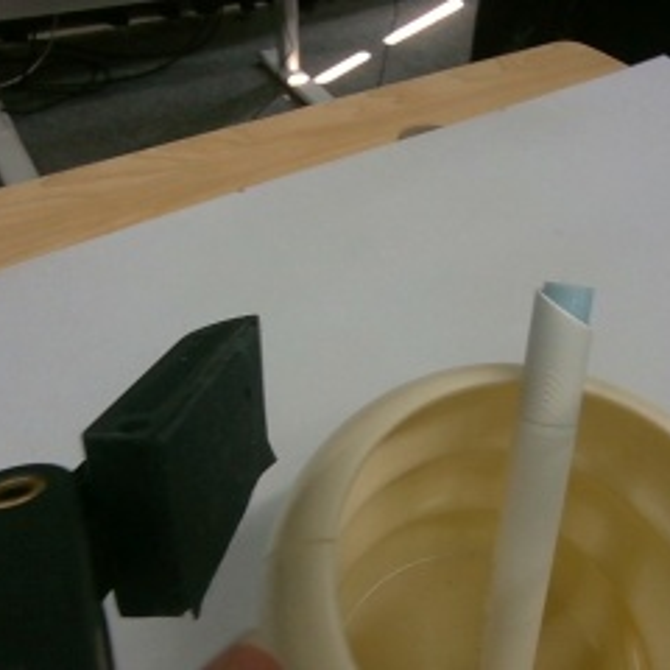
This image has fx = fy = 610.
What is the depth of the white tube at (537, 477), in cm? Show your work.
Actual size: about 1.1 cm
Edges: (512, 474), (567, 482)
Size in the image = sqrt((567 - 512)^2 + (482 - 474)^2) = 56 px
Depth = focal length * actual size / size in the image = 610 * 1.1 / 56 = 12.0 cm
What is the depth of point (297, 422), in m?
0.233
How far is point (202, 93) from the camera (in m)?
1.637
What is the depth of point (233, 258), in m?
0.292
